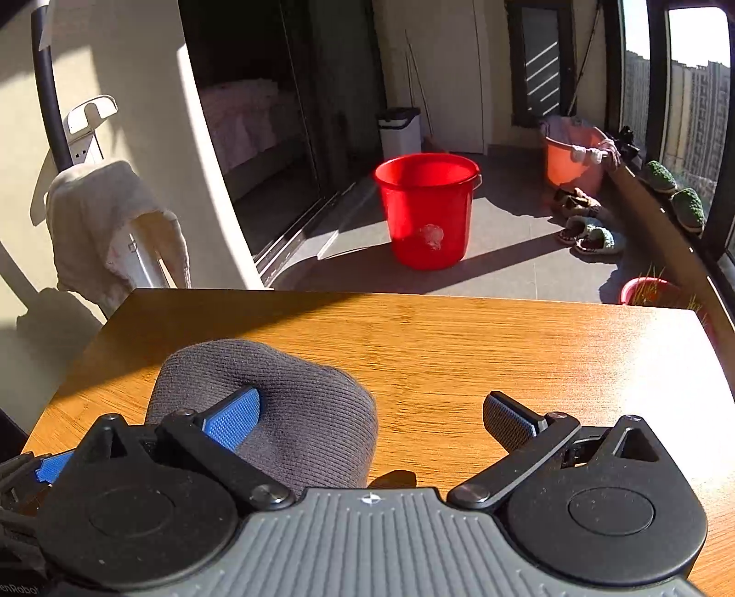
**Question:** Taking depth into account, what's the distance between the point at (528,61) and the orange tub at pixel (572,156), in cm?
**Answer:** I'd say 81.0 cm.

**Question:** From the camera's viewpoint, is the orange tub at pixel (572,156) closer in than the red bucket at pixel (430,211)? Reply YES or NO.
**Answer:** NO

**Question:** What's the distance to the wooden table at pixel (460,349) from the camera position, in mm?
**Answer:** Estimated at 223 mm.

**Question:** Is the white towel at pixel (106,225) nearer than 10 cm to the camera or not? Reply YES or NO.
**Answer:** NO

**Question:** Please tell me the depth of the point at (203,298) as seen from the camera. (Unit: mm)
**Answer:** 310 mm.

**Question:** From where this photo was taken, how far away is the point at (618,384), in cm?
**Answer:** It's about 17.9 cm away.

